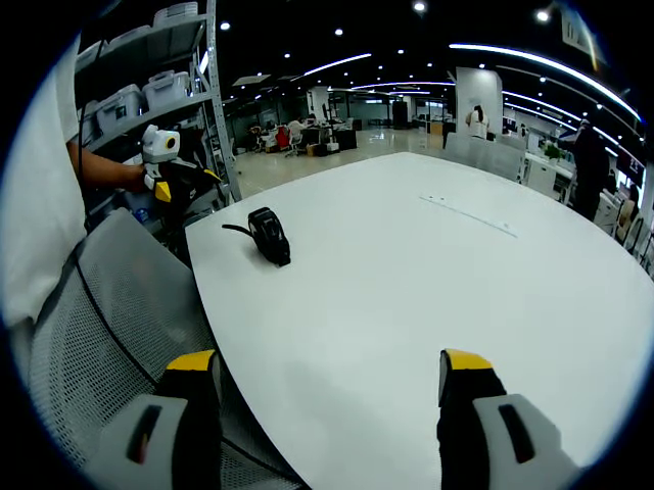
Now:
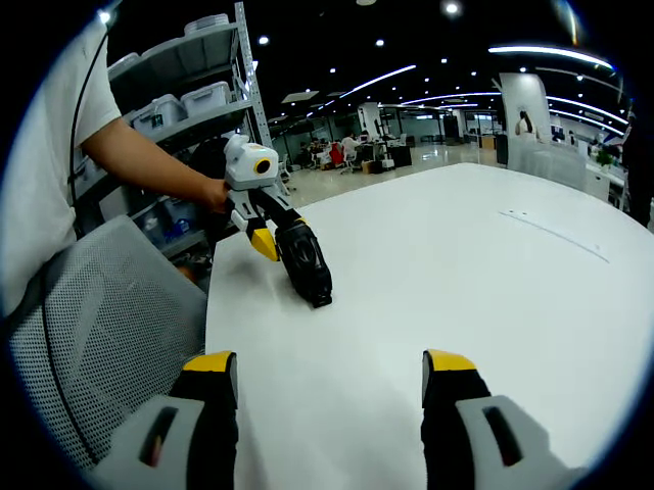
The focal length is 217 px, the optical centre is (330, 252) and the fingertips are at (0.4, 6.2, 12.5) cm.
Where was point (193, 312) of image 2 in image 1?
[185, 287]
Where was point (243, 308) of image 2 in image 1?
[224, 280]
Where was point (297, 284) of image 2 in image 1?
[267, 252]
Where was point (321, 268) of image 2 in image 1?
[282, 240]
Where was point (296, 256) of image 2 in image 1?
[267, 231]
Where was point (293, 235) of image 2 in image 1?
[263, 217]
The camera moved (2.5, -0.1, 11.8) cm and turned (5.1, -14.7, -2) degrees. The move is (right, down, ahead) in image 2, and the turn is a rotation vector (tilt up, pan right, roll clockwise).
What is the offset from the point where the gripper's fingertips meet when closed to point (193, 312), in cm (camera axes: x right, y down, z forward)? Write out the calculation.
In image 1: (185, 287)
Lens distortion: too large to triangulate
Estimated depth ~ 27.2 cm
Right of the camera ~ -20.8 cm
Down from the camera ~ 9.2 cm
Offset = (right, down, depth) - fingertips = (-20.8, 9.2, 27.2) - (0.4, 6.2, 12.5) = (-21.2, 3.0, 14.7) cm
Would closing now pinch that exact spot? no
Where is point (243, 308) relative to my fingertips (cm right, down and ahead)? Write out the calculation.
In image 1: (224, 280)
Lens distortion: too large to triangulate
Estimated depth ~ 27.4 cm
Right of the camera ~ -11.9 cm
Down from the camera ~ 7.8 cm
Offset = (right, down, depth) - fingertips = (-11.9, 7.8, 27.4) - (0.4, 6.2, 12.5) = (-12.3, 1.6, 14.9) cm
Would closing now pinch that exact spot? no
